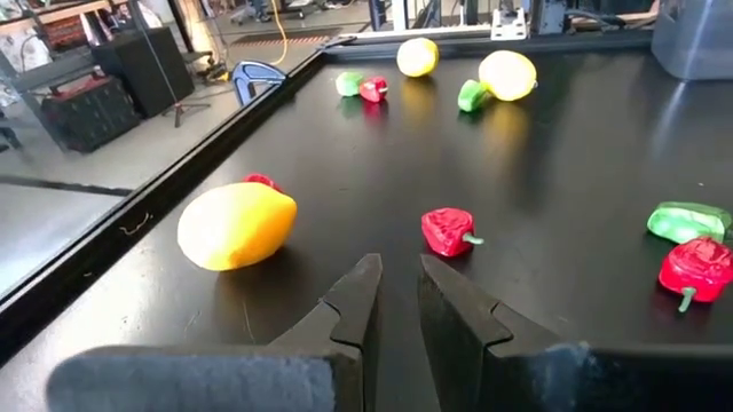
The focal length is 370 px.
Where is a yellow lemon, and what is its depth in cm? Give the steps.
Position in the image: (235, 223)
Edge pixels: (177, 240), (296, 210)
Size in the image = sqrt((296 - 177)**2 + (240 - 210)**2) = 123 px
Real size ~ 8.0 cm
Distance = focal length * real size / size in the image = 370 * 8.0 / 123 = 24.1 cm
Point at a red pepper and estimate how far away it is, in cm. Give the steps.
Position in the image: (447, 222)
Edge pixels: (440, 208), (460, 253)
Size in the image = sqrt((460 - 440)**2 + (253 - 208)**2) = 49 px
Real size ~ 3.3 cm
Distance = focal length * real size / size in the image = 370 * 3.3 / 49 = 24.9 cm
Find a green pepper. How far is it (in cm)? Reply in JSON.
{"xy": [683, 221], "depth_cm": 22.1}
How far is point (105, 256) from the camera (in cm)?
30.1
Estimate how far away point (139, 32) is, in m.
2.902
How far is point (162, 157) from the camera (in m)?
2.403
